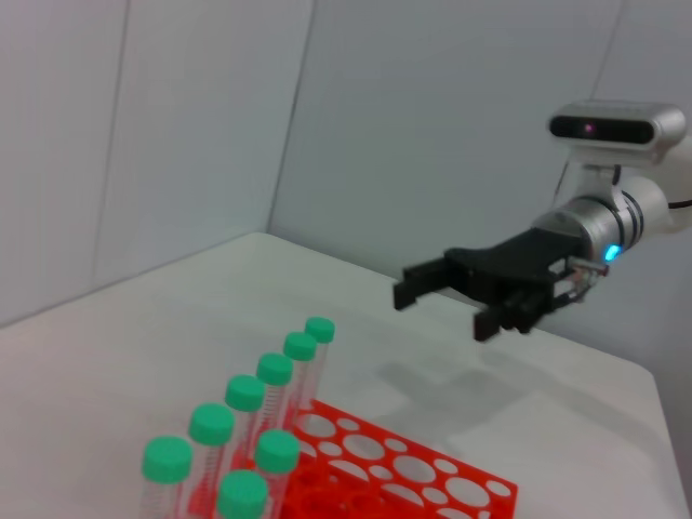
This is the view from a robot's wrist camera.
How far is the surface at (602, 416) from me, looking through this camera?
The surface at (602, 416) sits about 69.7 cm away.
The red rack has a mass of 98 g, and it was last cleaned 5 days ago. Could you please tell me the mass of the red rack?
The mass of the red rack is 98 g.
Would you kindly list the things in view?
Capped tubes, red rack, robot arm, white table, pale wall panels
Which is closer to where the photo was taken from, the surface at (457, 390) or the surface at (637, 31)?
The surface at (457, 390) is nearer the lens.
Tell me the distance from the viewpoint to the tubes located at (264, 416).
37.8 cm or so.
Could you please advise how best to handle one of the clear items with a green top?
Grip it gently and keep it upright
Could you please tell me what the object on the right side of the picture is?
A robot arm with a gripper
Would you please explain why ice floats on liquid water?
Ice floats because it is less dense than liquid water.
